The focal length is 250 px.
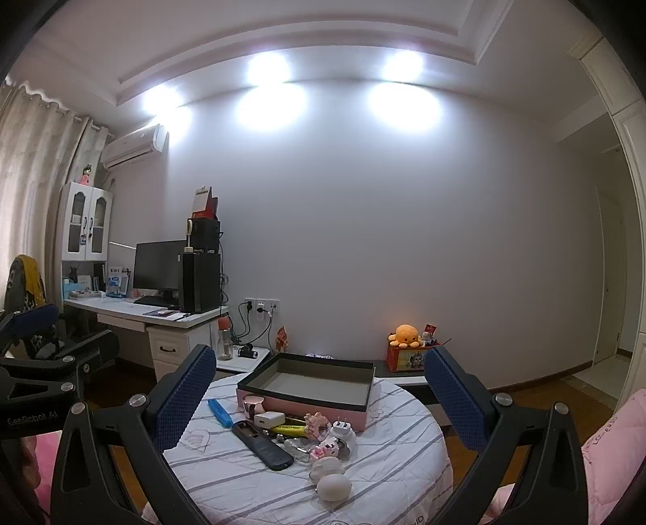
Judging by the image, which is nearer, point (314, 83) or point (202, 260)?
point (202, 260)

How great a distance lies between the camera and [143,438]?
46mm

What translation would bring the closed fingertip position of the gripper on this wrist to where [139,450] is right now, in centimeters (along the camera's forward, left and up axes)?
(-8.8, 4.9, -1.0)

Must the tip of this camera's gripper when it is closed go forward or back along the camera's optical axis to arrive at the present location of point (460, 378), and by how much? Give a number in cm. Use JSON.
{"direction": "back", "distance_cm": 4.9}

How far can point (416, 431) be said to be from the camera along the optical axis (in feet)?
1.263

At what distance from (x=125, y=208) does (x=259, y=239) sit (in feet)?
4.844

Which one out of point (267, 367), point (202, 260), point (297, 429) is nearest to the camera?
point (297, 429)

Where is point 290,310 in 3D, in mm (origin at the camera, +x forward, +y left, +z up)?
(1639, 185, -224)

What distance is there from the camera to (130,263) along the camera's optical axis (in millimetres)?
1776

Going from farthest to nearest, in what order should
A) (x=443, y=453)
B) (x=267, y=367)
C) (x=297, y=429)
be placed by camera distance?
(x=267, y=367), (x=297, y=429), (x=443, y=453)

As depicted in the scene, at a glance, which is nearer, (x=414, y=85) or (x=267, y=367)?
(x=267, y=367)

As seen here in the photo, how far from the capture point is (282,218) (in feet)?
5.333

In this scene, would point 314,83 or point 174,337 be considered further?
point 314,83

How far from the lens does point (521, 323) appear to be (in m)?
1.475

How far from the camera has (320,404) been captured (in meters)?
0.434

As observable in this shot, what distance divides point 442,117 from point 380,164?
2.456ft

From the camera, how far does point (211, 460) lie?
0.954 feet

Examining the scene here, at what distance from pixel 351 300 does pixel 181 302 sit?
1069 millimetres

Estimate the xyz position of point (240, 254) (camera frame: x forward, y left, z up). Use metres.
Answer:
(1.659, 0.535, 0.157)

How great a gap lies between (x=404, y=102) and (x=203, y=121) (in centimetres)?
167.5

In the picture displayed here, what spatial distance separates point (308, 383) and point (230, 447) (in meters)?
0.308

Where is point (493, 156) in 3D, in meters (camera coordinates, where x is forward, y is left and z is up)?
(1.465, -1.412, 0.975)

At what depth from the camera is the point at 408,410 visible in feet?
1.539

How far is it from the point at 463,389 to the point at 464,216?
1.804 m

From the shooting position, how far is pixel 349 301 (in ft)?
5.256

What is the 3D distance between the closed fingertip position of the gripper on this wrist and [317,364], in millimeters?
579

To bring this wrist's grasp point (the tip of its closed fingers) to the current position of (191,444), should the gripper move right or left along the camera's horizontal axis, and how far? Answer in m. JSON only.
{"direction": "left", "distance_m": 0.221}
